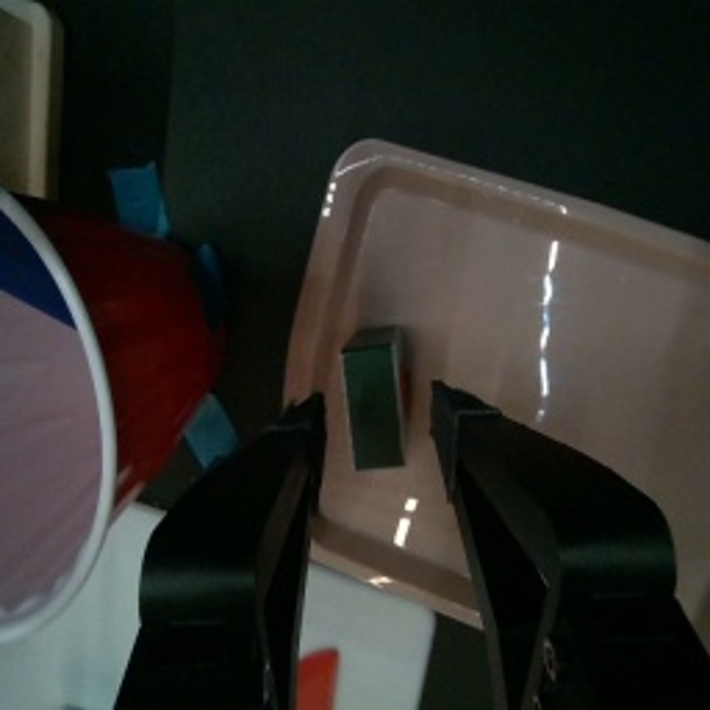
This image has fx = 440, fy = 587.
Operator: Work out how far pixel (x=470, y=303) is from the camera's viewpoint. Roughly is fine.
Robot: about 20 centimetres
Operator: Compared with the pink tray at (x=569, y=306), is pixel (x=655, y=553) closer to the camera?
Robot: yes
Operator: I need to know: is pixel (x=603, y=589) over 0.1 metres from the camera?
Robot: no
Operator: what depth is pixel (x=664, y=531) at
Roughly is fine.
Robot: about 7 centimetres
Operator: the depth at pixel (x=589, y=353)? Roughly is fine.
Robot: about 20 centimetres
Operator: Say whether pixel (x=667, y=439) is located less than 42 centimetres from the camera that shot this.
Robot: yes
